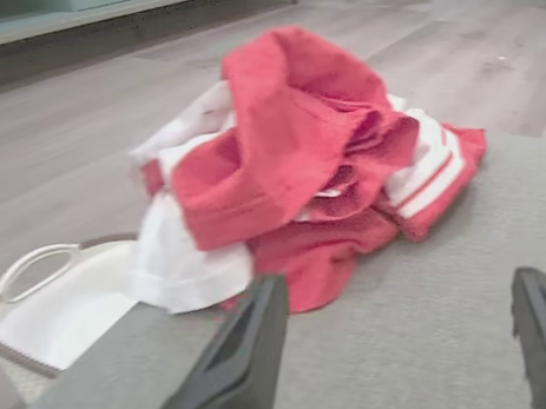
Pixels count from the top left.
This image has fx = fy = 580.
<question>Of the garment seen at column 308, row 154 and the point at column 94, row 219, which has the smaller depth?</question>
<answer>garment seen at column 308, row 154</answer>
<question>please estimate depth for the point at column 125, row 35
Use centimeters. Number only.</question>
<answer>253.6</answer>
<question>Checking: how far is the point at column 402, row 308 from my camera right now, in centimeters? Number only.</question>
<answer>28.9</answer>
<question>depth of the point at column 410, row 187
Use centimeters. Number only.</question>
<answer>34.2</answer>
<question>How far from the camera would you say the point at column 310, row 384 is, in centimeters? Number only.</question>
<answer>25.7</answer>
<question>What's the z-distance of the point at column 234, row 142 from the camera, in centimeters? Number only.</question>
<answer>32.4</answer>
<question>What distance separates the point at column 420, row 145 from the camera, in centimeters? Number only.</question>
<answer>36.8</answer>
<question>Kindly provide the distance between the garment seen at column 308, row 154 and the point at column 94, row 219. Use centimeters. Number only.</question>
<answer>92.9</answer>
